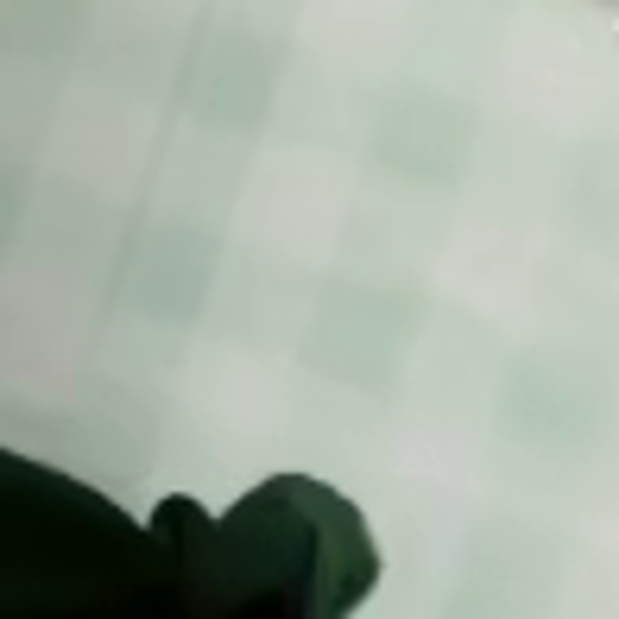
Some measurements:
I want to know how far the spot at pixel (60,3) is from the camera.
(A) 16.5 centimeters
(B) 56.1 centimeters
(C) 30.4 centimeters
B
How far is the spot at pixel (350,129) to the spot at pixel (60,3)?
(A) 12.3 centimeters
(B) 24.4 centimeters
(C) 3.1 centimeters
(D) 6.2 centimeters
A
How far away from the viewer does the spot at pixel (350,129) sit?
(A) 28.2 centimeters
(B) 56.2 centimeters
B
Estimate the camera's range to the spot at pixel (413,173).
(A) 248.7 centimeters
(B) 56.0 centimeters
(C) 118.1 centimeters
B
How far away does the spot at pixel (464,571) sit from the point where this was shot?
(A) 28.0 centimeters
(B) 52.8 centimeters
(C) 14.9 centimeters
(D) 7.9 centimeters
B
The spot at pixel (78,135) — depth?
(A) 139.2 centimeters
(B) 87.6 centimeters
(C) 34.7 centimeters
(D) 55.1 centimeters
D
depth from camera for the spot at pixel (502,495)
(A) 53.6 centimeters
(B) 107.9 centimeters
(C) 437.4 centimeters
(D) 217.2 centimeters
A
